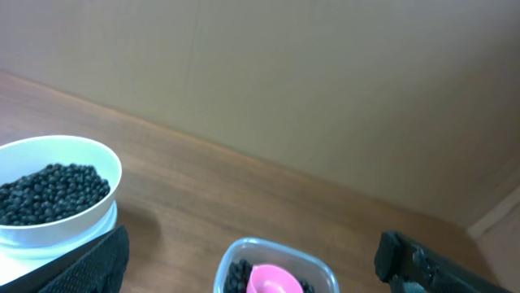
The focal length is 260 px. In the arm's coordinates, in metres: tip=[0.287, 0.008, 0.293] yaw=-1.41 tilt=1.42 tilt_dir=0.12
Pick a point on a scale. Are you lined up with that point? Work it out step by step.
Scale: pixel (20, 260)
Spot straight below the gripper: below the picture
Gap right in the picture ≈ -0.219 m
Gap up in the picture ≈ 0.125 m
Picture right, in the arm's axes = (cos(yaw), sin(yaw)) = (cos(-1.41), sin(-1.41)) = (0.160, -0.987)
Picture up, in the arm's axes = (-sin(yaw), cos(yaw)) = (0.987, 0.160)
Move = gap right · picture right + gap up · picture up = -0.219 · (0.160, -0.987) + 0.125 · (0.987, 0.160) = (0.088, 0.236) m
Goal = tip + move = (0.287, 0.008) + (0.088, 0.236) = (0.375, 0.244) m
Distance to move = √(0.088² + 0.236²) = 0.252 m
Lined up (within 0.02 m)? 0.252 ≥ 0.02, so no
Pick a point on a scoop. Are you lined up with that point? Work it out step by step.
Scoop: pixel (271, 280)
Spot straight below the gripper: below the picture
Gap right in the picture ≈ 0.095 m
Gap up in the picture ≈ 0.142 m
Picture right, in the arm's axes = (cos(yaw), sin(yaw)) = (cos(-1.41), sin(-1.41)) = (0.160, -0.987)
Picture up, in the arm's axes = (-sin(yaw), cos(yaw)) = (0.987, 0.160)
Move = gap right · picture right + gap up · picture up = 0.095 · (0.160, -0.987) + 0.142 · (0.987, 0.160) = (0.155, -0.071) m
Goal = tip + move = (0.287, 0.008) + (0.155, -0.071) = (0.442, -0.063) m
Distance to move = √(0.155² + (-0.071)²) = 0.170 m
Lined up (within 0.02 m)? 0.170 ≥ 0.02, so no
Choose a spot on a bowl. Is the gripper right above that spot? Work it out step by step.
Bowl: pixel (28, 154)
Spot straight below the gripper: below the picture
Gap right in the picture ≈ -0.280 m
Gap up in the picture ≈ 0.241 m
Picture right, in the arm's axes = (cos(yaw), sin(yaw)) = (cos(-1.41), sin(-1.41)) = (0.160, -0.987)
Picture up, in the arm's axes = (-sin(yaw), cos(yaw)) = (0.987, 0.160)
Move = gap right · picture right + gap up · picture up = -0.280 · (0.160, -0.987) + 0.241 · (0.987, 0.160) = (0.193, 0.315) m
Goal = tip + move = (0.287, 0.008) + (0.193, 0.315) = (0.480, 0.323) m
Distance to move = √(0.193² + 0.315²) = 0.369 m
Lined up (within 0.02 m)? 0.369 ≥ 0.02, so no
